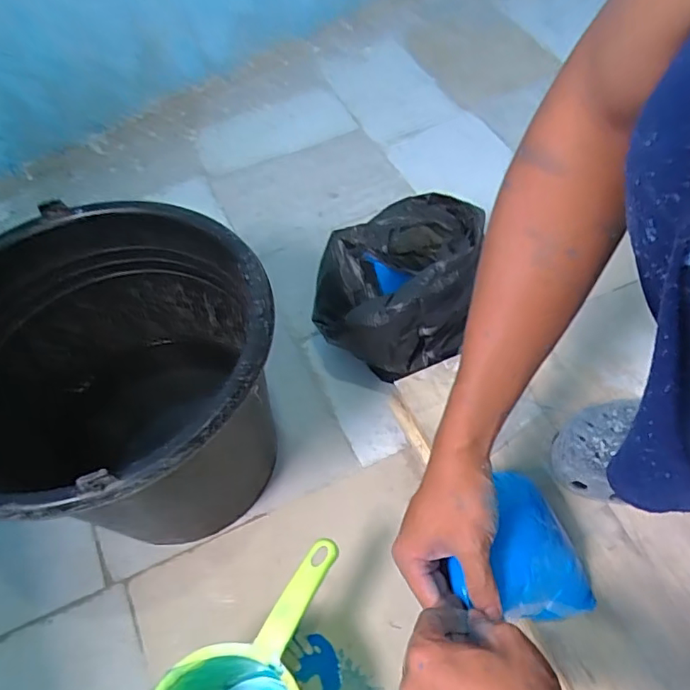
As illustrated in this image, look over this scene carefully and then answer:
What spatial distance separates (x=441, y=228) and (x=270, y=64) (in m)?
0.722

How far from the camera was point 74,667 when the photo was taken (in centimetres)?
56.6

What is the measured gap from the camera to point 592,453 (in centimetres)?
50.5

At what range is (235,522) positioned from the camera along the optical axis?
647mm

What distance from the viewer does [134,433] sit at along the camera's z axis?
0.738 m

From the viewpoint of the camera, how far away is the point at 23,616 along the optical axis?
60.3 centimetres

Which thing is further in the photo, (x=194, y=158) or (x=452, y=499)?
(x=194, y=158)

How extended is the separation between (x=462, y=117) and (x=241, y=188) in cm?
43.8

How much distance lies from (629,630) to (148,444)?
24.29 inches

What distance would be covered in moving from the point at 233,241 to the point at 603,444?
0.413 meters

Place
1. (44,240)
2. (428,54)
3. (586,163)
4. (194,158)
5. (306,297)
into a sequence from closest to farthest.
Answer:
1. (586,163)
2. (44,240)
3. (306,297)
4. (194,158)
5. (428,54)

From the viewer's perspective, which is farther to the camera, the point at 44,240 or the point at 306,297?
the point at 306,297

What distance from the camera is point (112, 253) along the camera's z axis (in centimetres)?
63.7

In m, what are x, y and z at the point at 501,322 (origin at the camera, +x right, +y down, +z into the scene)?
(0.106, -0.013, 0.366)

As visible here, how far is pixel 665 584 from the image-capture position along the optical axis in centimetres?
46.5

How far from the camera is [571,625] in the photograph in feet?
1.492

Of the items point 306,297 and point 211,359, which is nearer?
point 211,359

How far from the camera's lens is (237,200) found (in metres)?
1.009

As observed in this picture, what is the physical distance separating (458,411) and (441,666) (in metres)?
0.171

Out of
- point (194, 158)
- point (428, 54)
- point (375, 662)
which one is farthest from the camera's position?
point (428, 54)

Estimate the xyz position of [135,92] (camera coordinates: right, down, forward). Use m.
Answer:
(-0.382, -0.454, 1.153)

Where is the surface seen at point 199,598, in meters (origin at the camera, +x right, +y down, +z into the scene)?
(-0.165, 0.292, 0.599)

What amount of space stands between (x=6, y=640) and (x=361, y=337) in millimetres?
522
